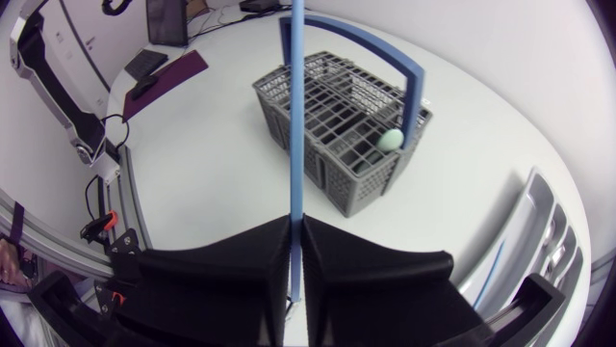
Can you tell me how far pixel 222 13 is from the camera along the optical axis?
1058 mm

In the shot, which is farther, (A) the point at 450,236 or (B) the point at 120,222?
(B) the point at 120,222

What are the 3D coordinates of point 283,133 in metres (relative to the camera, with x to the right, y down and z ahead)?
(-0.023, -0.043, 0.321)

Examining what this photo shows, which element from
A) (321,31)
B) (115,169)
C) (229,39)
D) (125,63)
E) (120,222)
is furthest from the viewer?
(125,63)

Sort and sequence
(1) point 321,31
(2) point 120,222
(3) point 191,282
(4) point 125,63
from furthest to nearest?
(4) point 125,63 > (1) point 321,31 > (2) point 120,222 > (3) point 191,282

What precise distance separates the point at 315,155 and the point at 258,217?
0.431 ft

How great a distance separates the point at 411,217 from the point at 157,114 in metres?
0.651

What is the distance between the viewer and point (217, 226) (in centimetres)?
31.4

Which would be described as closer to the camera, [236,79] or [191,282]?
[191,282]

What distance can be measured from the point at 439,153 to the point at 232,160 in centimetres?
37.8

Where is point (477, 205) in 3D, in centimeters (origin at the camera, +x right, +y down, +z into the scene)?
(30.0, 7.3, 27.1)

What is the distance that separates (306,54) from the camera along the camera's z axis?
57.1 centimetres

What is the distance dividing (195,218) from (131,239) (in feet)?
0.409

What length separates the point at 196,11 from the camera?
5.385ft

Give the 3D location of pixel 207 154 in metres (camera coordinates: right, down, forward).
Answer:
(-0.178, -0.015, 0.400)

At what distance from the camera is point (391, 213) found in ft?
0.964

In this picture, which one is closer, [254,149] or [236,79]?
[254,149]

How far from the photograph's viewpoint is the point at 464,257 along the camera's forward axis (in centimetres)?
23.2

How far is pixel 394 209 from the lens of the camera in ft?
0.974

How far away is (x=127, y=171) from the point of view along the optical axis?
1.236 ft

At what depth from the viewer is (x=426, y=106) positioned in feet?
1.337

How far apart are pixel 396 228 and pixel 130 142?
2.131 ft

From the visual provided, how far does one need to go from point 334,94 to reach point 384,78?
28.3cm
